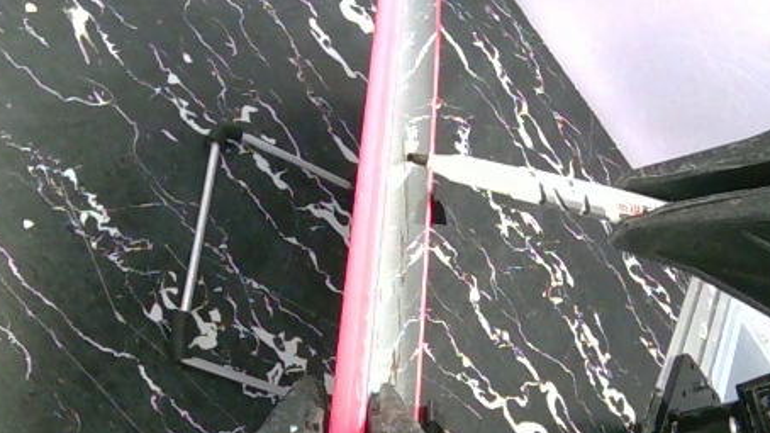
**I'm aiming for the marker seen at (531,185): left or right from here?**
My answer: right.

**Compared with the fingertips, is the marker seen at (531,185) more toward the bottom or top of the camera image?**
The marker seen at (531,185) is nearer the top of the camera image than the fingertips.

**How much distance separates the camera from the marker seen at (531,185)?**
I'd estimate 8.8 in.

